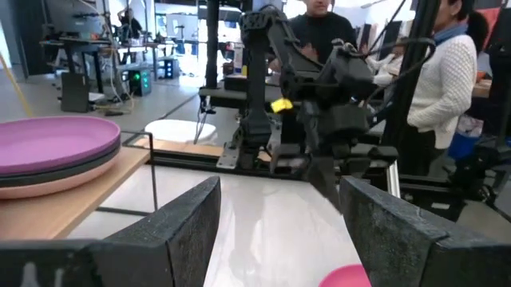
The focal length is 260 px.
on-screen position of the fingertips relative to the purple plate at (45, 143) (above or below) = Below
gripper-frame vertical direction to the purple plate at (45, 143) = Down
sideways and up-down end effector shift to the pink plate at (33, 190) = Left 27 cm; down 9 cm
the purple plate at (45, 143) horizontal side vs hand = Left
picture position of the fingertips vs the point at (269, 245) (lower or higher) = Higher
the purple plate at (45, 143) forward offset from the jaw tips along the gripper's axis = 26 cm
